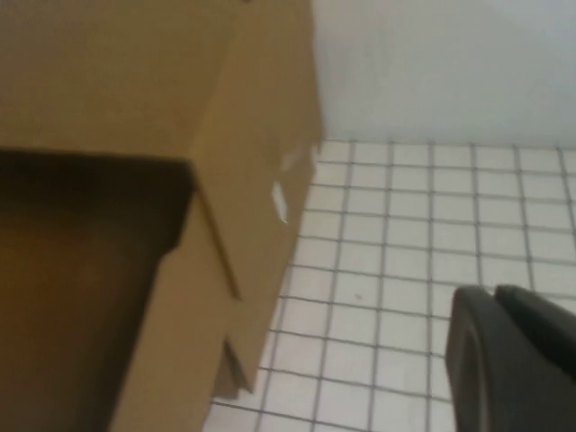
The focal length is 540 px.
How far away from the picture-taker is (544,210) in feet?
1.98

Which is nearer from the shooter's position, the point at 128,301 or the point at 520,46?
the point at 128,301

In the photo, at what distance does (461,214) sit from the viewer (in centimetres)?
61.8

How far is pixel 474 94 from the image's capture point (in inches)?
25.13

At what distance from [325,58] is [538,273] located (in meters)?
0.33

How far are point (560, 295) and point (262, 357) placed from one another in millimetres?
297

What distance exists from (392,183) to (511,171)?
0.14 meters

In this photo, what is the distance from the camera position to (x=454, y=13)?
57.3cm

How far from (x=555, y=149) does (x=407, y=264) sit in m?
0.25

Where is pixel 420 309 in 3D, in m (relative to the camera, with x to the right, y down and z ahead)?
(0.140, 0.088, 0.547)

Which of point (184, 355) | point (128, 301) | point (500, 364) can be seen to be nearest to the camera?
point (500, 364)

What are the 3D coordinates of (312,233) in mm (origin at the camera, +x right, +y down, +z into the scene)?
(37, 13, 632)

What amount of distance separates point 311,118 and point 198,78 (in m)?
0.25

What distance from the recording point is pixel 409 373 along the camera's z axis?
505 mm

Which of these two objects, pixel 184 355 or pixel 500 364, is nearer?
pixel 500 364

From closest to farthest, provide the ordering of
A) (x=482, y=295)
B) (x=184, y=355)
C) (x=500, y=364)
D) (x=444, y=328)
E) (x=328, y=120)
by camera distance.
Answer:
1. (x=500, y=364)
2. (x=482, y=295)
3. (x=184, y=355)
4. (x=444, y=328)
5. (x=328, y=120)

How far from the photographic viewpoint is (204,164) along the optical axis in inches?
13.57

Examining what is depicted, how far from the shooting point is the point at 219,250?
388mm

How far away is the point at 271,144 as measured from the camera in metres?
0.46

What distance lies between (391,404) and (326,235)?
0.21m

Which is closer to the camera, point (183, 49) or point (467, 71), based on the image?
point (183, 49)

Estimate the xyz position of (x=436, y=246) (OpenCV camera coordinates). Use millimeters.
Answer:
(169, 26, 594)

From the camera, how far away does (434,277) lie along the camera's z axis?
0.57 metres
